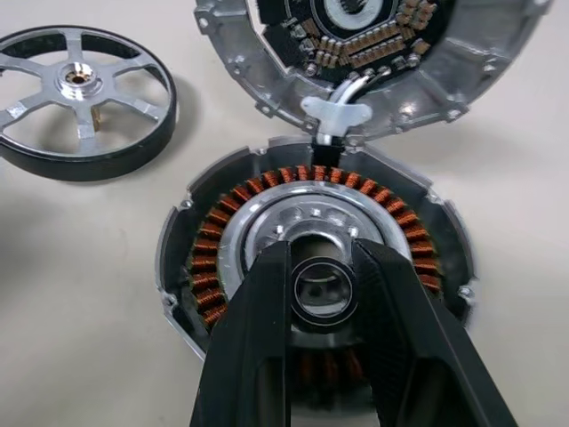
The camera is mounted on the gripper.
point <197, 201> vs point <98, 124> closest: point <197, 201>
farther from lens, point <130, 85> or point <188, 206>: point <130, 85>
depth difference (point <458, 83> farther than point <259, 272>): 0.025 m
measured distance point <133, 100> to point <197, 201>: 0.074 m
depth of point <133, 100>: 0.161 m
